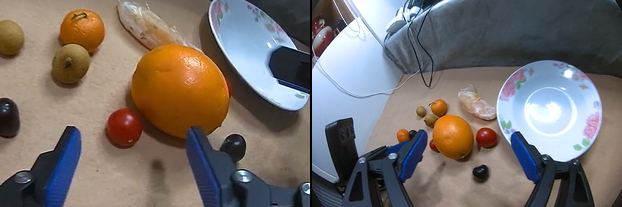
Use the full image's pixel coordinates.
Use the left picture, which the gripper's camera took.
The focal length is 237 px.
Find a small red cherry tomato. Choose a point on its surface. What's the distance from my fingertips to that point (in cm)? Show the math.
Where the fingertips would meet: at (134, 131), depth: about 13.1 cm
Small red cherry tomato: at (123, 126), depth: about 15.0 cm
Forward = object depth - fingertip depth = 15.0 - 13.1 = 1.9 cm
Right of the fingertips: about -0.7 cm
Down from the fingertips: about 0.2 cm
Total distance = sqrt(forward^2 + right^2 + down^2) = sqrt(1.9^2 + (-0.7)^2 + 0.2^2) = 2.0 cm
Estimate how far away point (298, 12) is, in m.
0.353
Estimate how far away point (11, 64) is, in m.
0.159
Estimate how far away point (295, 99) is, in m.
0.242
